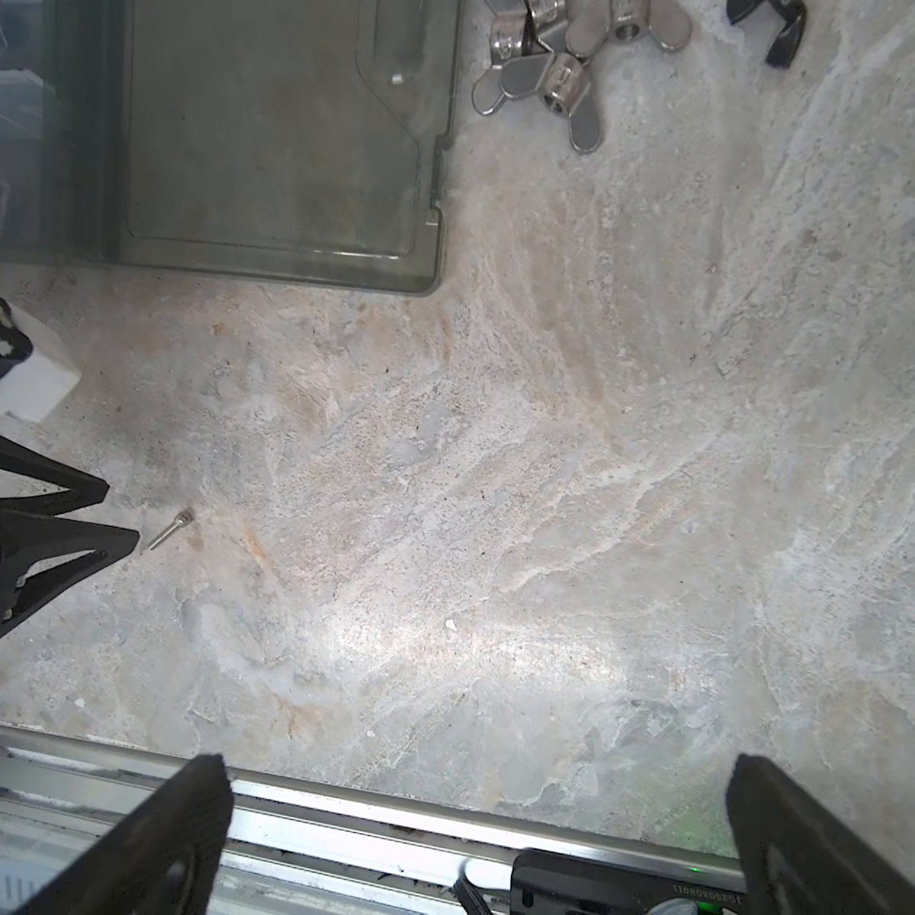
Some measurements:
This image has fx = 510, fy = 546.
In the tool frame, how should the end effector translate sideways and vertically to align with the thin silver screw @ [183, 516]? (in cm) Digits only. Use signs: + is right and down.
[-18.3, 7.5]
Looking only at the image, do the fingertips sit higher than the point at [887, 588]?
no
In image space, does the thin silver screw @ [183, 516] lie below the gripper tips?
no
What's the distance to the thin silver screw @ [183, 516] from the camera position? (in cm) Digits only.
32.6
